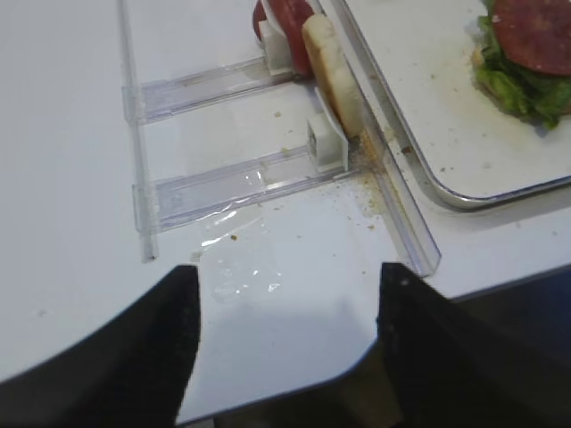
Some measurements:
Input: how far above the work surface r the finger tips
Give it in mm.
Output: 151
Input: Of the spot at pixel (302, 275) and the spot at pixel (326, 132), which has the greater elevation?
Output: spot at pixel (326, 132)
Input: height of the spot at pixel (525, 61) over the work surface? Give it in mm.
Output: 37
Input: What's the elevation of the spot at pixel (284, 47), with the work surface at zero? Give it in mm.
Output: 33
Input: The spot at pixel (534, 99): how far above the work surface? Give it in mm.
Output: 20
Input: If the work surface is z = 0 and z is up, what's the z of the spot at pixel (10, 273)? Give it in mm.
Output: 0
